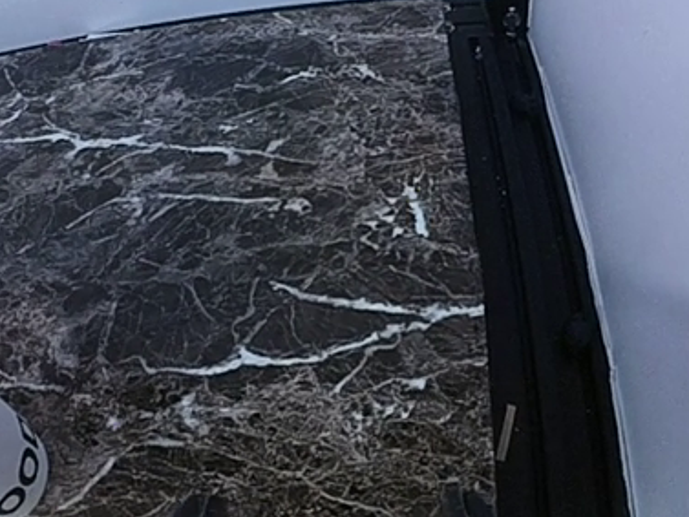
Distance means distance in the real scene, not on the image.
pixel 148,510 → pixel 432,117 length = 294 millimeters
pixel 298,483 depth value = 283 millimeters
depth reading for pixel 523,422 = 306 millimeters
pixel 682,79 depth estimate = 223 millimeters
